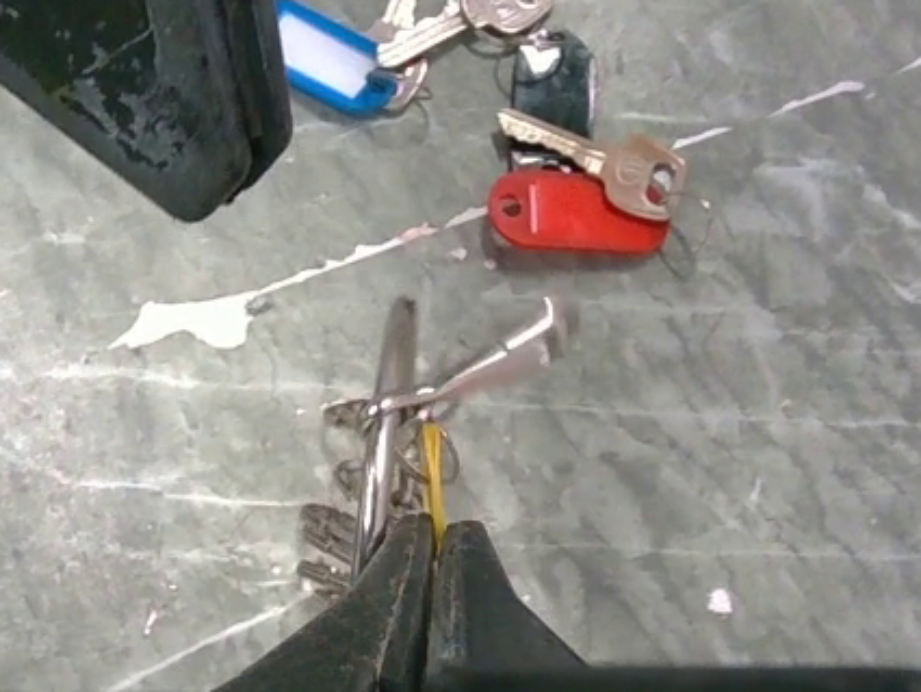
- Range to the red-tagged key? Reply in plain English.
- Roughly 24.3 cm from the viewpoint.
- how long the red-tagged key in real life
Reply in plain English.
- My estimate is 3.8 cm.
